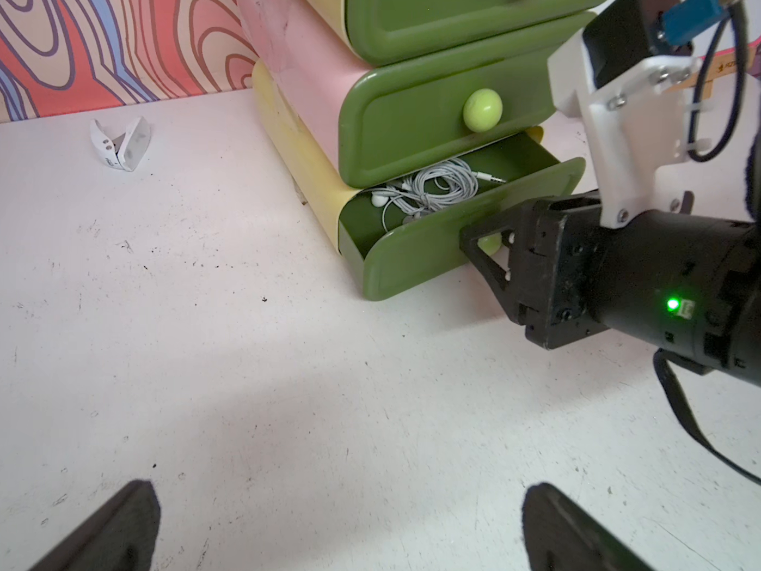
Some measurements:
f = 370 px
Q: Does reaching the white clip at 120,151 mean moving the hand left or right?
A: left
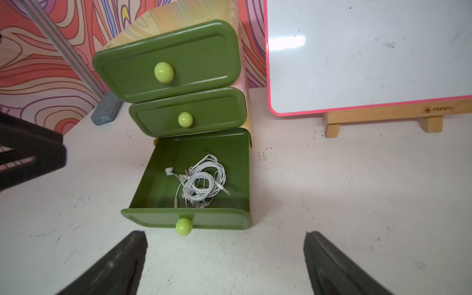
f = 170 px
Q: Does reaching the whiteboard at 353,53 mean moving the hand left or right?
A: right
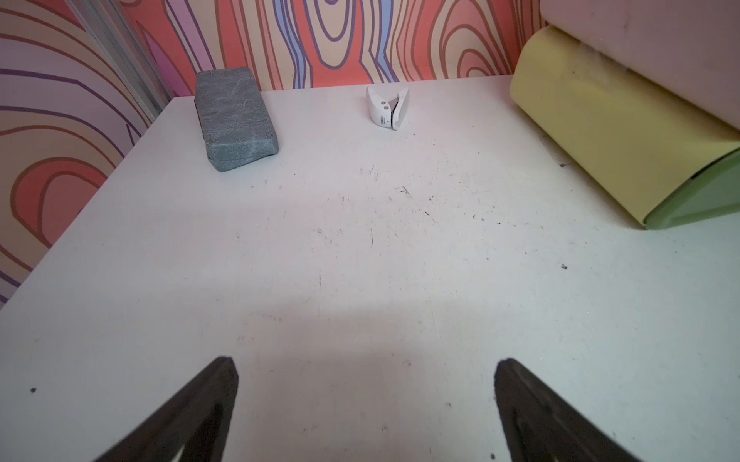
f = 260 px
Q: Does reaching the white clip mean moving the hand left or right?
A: right
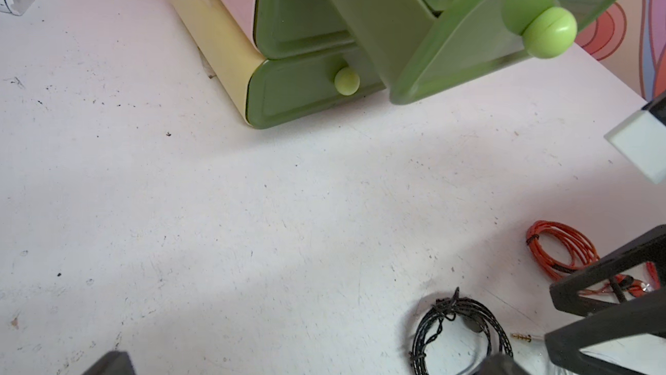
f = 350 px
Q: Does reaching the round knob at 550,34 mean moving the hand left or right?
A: right
